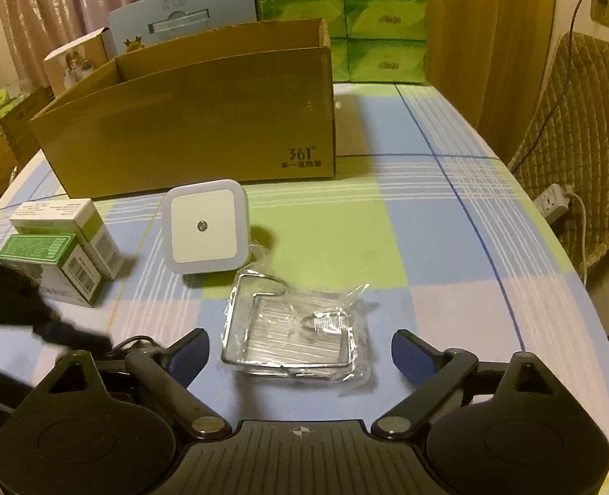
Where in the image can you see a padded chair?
(585, 151)

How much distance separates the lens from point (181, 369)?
97 millimetres

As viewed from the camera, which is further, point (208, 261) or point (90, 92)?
point (90, 92)

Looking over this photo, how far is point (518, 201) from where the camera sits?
26.8 centimetres

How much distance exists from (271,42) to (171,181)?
0.240 meters

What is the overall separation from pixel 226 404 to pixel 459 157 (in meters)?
0.336

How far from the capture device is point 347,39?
41.7 cm

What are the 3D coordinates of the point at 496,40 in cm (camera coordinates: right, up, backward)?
(47.3, 51.3, -54.4)

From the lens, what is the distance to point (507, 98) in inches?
26.08

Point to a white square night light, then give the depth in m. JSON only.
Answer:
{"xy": [204, 227], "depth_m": 0.215}

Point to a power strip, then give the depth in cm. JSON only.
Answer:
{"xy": [554, 202], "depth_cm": 53.3}

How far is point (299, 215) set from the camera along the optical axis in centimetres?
27.1

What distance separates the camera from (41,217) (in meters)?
0.193

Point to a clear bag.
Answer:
(297, 331)

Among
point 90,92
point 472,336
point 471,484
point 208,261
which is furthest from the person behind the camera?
point 90,92

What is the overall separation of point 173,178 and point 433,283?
263 mm

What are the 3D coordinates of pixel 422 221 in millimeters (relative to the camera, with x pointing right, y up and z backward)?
(101, 22, -257)

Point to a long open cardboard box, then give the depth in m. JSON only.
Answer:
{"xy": [200, 121], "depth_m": 0.253}

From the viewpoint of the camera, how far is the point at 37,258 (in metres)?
0.183

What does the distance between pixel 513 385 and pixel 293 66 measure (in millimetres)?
242

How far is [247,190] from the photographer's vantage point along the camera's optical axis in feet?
0.983

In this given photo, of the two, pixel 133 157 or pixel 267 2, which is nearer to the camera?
pixel 133 157
